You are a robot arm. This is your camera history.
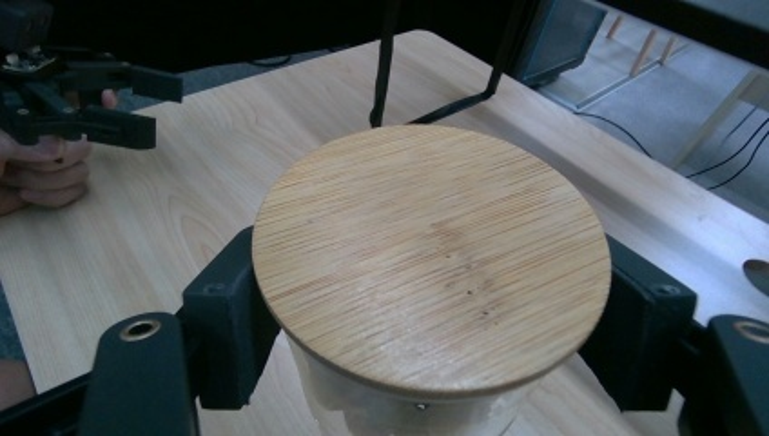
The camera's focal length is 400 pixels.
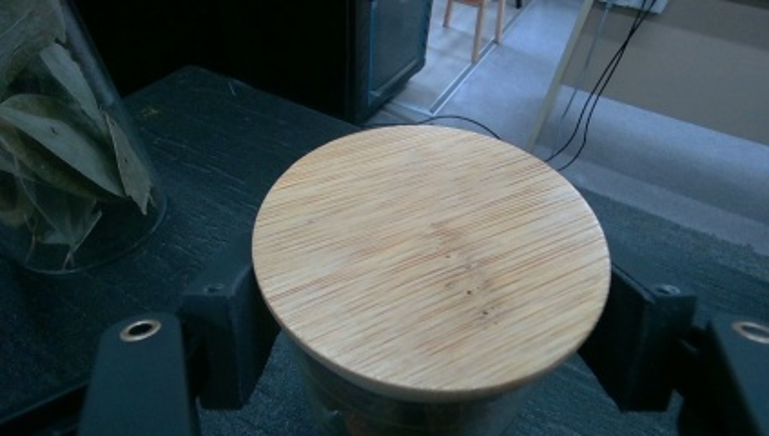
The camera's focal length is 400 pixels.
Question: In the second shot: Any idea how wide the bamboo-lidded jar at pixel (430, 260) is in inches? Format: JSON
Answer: {"estimate_in": 2.5}

